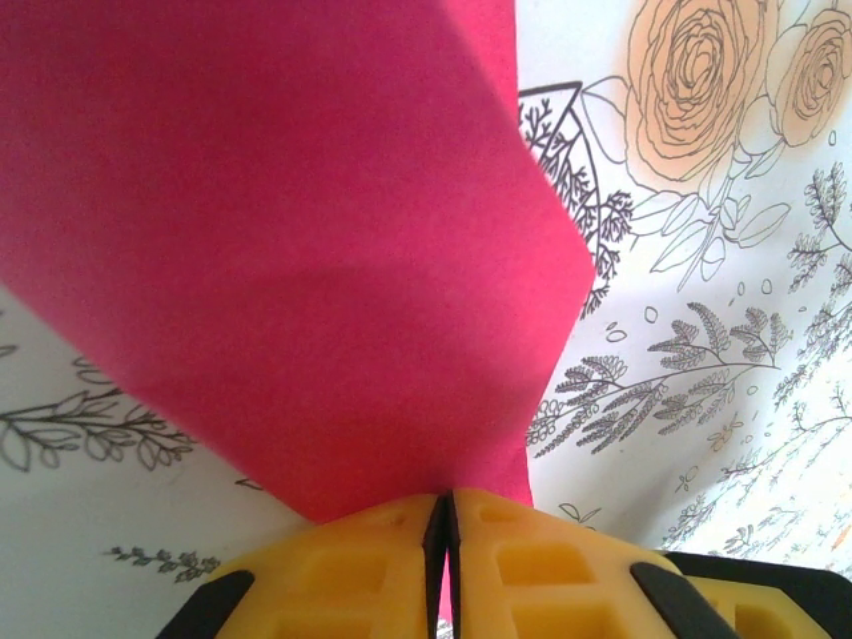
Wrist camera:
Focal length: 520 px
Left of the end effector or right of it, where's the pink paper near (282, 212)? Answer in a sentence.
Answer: To line up with the pink paper near (282, 212), the gripper must shift left.
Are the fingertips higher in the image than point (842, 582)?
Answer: Yes.
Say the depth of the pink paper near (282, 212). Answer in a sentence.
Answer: The pink paper near (282, 212) lies at roughly 0.057 m from the camera.
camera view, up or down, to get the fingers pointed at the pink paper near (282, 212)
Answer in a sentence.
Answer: The gripper, to aim squarely at the pink paper near (282, 212), must move in the image up.
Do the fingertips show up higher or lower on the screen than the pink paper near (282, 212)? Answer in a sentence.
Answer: In the photo, the fingertips appear lower than the pink paper near (282, 212).
